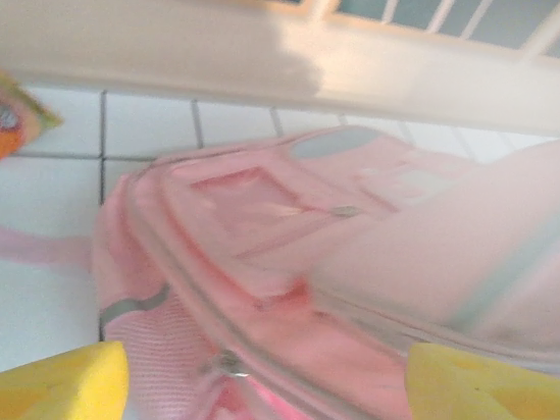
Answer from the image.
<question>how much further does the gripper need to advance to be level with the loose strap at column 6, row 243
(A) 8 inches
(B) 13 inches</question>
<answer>(A) 8 inches</answer>
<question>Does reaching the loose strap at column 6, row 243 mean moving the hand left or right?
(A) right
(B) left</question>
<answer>(B) left</answer>
